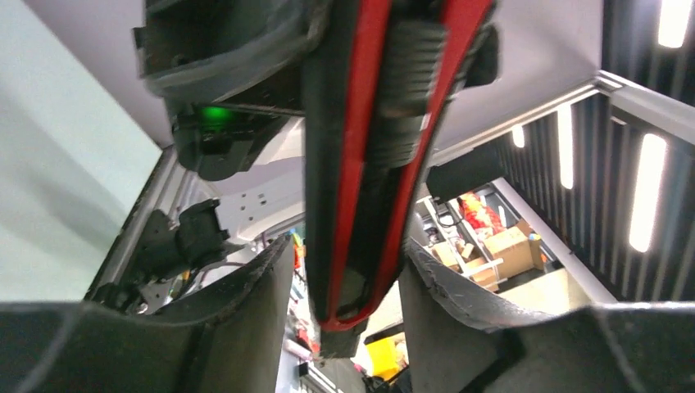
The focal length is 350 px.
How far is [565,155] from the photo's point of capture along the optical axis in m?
3.581

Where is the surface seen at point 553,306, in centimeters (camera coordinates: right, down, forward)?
(241.5, 129.7, 414.7)

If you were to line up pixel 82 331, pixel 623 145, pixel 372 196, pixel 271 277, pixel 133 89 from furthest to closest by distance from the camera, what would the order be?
pixel 623 145 > pixel 133 89 > pixel 271 277 > pixel 372 196 > pixel 82 331

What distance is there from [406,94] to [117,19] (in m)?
0.724

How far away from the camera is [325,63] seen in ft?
0.237

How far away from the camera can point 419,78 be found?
0.072 m

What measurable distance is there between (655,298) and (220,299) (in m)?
4.425

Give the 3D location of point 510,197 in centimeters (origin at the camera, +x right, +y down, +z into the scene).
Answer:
(213.1, 0.4, 467.5)

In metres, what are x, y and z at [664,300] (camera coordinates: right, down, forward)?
(2.876, 0.948, 3.195)

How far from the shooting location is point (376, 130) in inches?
3.09

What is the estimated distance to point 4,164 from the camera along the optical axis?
0.390 meters

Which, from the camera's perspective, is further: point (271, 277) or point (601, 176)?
point (601, 176)

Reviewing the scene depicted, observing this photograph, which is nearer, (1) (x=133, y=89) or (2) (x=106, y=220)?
(2) (x=106, y=220)

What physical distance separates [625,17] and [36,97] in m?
3.214

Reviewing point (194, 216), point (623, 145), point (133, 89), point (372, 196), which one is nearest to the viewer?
point (372, 196)

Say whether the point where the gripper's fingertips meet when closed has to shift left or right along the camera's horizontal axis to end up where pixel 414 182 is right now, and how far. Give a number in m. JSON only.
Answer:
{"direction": "right", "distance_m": 0.019}

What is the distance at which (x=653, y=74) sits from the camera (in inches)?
94.89

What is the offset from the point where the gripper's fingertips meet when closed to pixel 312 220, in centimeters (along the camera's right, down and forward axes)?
(-0.8, -1.1, -5.5)

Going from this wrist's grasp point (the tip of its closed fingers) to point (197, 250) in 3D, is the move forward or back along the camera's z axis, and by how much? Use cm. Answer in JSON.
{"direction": "forward", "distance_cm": 32.8}

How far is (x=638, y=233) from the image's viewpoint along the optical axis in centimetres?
306.3

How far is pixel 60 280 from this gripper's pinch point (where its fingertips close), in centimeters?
41.1

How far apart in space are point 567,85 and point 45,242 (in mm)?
1019

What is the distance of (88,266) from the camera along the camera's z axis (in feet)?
1.415

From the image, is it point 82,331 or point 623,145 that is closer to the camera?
point 82,331

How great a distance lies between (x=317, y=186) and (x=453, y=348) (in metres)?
0.049

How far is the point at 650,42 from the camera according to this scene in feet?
7.640

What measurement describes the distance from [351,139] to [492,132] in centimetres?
85.7
